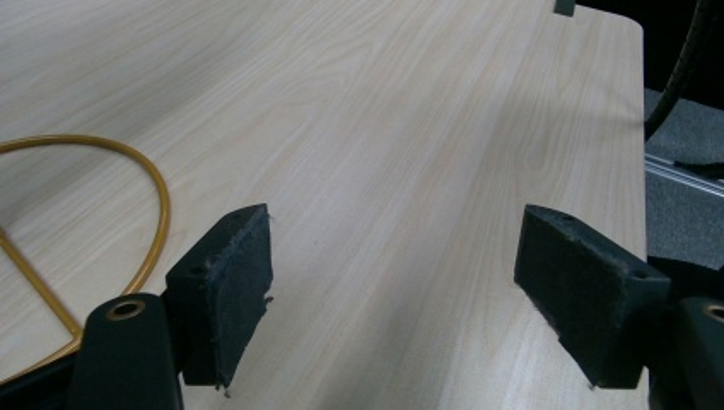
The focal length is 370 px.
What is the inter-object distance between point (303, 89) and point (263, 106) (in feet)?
0.12

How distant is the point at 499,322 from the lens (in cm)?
18.2

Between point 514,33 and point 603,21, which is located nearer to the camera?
point 514,33

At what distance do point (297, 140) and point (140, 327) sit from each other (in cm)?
20.3

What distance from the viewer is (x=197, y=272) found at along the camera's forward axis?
0.228 feet

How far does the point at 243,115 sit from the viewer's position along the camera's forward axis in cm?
26.6

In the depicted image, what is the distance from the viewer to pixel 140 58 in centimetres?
30.0

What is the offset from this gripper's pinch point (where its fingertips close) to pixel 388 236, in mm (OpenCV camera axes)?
(5, 10, 97)

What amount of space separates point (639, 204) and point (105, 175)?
0.34m

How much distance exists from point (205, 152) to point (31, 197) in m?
0.10

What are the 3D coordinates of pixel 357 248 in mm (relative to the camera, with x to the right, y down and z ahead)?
(-3, 24, 203)

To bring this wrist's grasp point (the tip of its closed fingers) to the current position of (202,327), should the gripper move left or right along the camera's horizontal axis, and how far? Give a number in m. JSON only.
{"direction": "left", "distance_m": 0.039}

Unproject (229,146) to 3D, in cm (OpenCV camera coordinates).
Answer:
(-8.8, -3.9, 24.5)

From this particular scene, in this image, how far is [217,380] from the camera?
0.236 ft

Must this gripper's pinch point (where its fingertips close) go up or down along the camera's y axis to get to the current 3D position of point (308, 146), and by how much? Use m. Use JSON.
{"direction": "up", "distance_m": 0.047}

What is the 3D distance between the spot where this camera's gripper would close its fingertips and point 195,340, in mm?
63

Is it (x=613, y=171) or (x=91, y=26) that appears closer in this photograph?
(x=613, y=171)

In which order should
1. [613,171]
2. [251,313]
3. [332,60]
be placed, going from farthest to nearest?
1. [332,60]
2. [613,171]
3. [251,313]

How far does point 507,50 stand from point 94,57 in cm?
36.0

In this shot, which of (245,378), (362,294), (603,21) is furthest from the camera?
(603,21)

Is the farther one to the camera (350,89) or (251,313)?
(350,89)

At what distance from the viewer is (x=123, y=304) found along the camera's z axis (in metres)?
0.07

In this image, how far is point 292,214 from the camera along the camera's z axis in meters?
0.21

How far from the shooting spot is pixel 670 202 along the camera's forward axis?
3.935 feet

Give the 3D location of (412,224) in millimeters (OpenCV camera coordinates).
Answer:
(29, 11, 216)

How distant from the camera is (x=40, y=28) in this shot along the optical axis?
0.32m

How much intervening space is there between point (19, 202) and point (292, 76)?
19.5 centimetres
